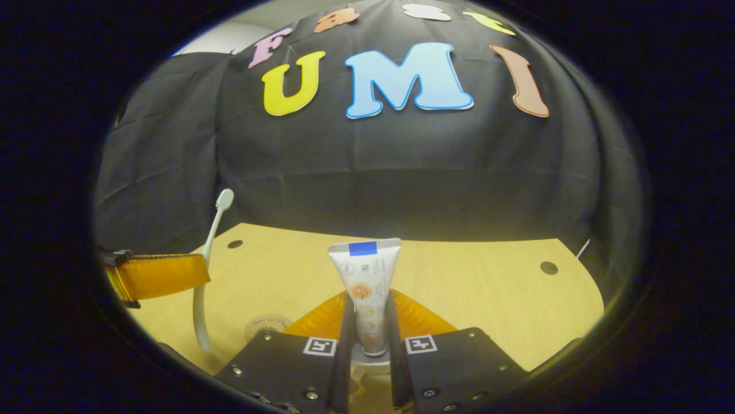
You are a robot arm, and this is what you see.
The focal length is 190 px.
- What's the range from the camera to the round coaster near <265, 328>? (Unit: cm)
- 19.1 cm
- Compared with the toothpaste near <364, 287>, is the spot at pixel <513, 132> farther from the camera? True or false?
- true
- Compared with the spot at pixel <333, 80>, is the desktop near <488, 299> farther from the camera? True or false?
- false
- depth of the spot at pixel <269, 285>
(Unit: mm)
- 291 mm
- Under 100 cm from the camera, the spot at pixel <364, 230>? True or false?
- true
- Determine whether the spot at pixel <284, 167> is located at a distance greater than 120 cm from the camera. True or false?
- false
